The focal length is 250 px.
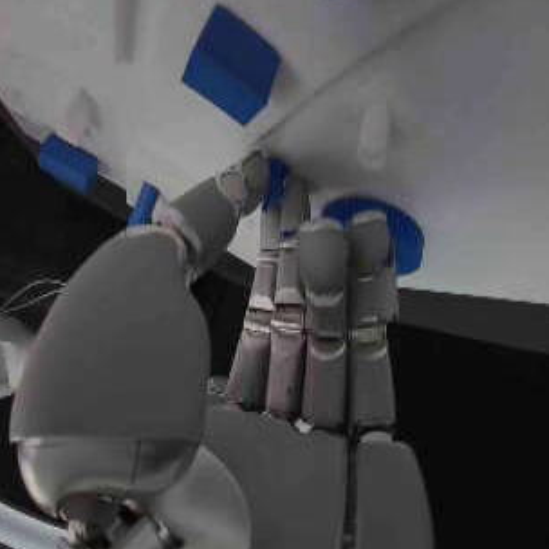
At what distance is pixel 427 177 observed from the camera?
8.8 centimetres

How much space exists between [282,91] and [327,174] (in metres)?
0.05

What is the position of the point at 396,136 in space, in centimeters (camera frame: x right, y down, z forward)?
(4.5, -3.8, 7.8)

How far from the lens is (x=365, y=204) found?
0.12 m

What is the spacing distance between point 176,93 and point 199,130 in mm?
23

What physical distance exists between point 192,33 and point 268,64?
0.03 meters

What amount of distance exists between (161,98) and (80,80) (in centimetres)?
5.5

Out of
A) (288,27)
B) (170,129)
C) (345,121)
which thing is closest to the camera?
(288,27)

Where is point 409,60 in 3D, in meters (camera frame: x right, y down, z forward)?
(0.039, -0.045, 0.053)

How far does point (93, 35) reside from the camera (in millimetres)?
57

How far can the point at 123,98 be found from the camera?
10.0 centimetres

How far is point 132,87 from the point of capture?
0.09m

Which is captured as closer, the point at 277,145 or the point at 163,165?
the point at 277,145

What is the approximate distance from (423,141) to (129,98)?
0.13m

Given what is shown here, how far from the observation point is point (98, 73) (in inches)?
3.27

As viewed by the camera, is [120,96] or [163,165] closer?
[120,96]

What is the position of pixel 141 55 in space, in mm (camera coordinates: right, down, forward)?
(-49, -72, 72)

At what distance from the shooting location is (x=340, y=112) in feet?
0.26

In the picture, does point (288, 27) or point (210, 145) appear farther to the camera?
point (210, 145)

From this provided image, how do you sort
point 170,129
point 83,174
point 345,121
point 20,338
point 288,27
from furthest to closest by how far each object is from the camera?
point 20,338, point 83,174, point 170,129, point 345,121, point 288,27

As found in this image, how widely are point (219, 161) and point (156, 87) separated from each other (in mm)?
50

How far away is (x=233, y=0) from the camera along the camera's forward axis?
47 millimetres

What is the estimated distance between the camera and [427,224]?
0.367ft
